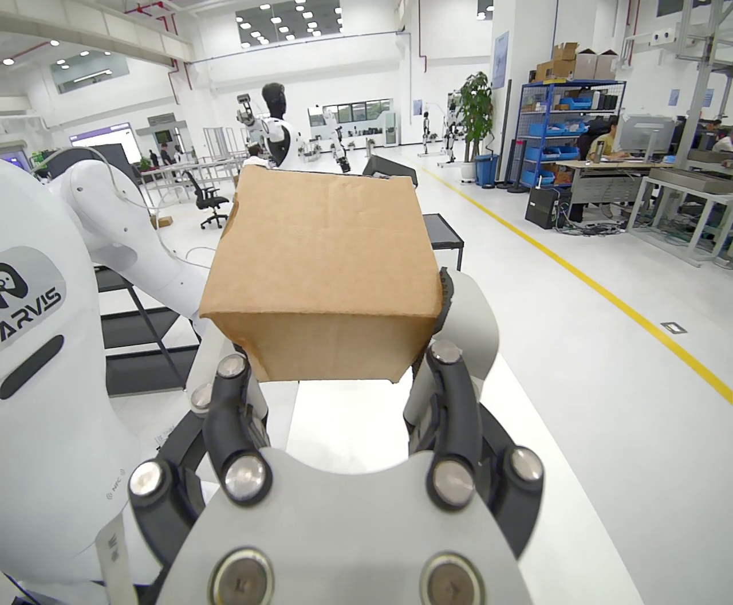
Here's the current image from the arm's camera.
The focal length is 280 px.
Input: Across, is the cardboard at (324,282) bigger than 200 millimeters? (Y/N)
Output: N
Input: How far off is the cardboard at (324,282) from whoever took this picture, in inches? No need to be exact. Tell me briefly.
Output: Measured from the camera, the cardboard at (324,282) is 4 inches away.
